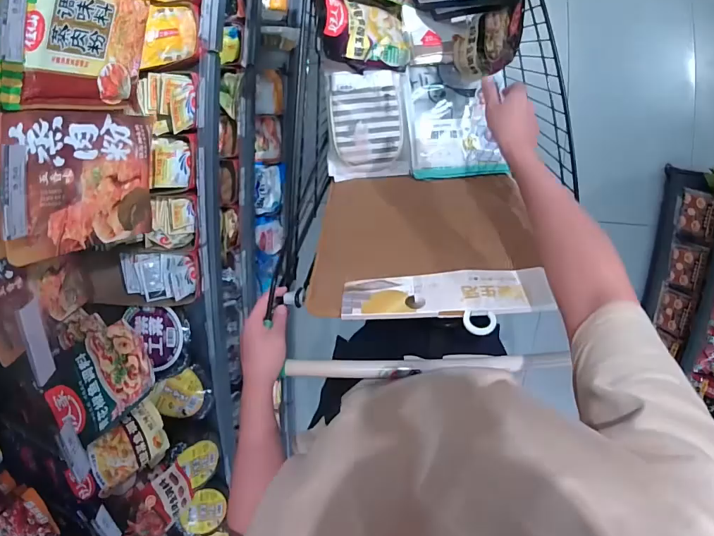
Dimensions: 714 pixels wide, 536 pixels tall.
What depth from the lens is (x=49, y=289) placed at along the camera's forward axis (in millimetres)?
582

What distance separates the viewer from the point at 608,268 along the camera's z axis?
0.39 m

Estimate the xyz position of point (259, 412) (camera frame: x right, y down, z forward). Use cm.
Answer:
(-12.6, 19.5, 54.6)

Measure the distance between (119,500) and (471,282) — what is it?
76.4 cm

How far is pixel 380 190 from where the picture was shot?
2.845 feet

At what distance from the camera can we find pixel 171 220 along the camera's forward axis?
814 mm

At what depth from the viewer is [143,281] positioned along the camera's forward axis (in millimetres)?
850

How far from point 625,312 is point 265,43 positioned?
1169mm

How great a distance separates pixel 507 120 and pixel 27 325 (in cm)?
64.4

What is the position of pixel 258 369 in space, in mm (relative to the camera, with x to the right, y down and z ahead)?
(-134, 142, 580)

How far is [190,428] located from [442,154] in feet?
2.83

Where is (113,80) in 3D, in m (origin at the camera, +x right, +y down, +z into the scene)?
(-0.340, -0.256, 0.494)

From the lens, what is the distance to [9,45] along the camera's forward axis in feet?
0.94

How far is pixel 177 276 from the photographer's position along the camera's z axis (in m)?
0.86

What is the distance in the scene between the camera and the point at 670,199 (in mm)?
1269

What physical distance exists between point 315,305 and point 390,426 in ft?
0.76

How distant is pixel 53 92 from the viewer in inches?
15.84

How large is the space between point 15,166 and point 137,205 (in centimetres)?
24.1
